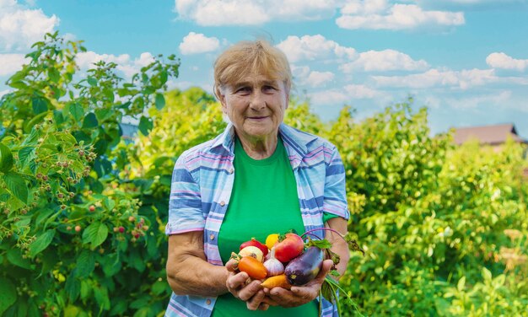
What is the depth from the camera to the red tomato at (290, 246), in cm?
176.2
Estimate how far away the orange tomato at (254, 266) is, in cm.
172.9
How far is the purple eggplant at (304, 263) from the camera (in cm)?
172.2
